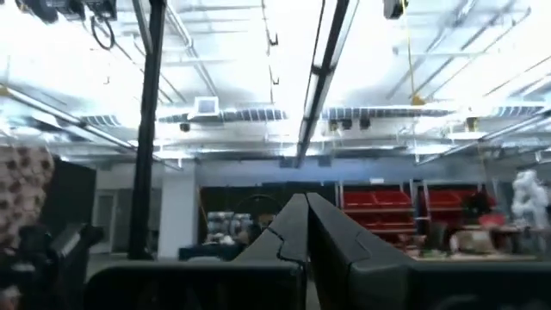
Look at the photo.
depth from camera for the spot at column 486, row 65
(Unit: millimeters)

about 3448 millimeters

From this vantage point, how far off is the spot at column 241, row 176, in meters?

about 5.107 meters

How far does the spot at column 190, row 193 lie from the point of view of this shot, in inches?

about 199.0 inches

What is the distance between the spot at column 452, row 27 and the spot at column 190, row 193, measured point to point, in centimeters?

about 452.5 centimeters

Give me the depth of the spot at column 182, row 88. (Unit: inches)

about 154.0 inches

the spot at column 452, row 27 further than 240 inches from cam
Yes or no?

no

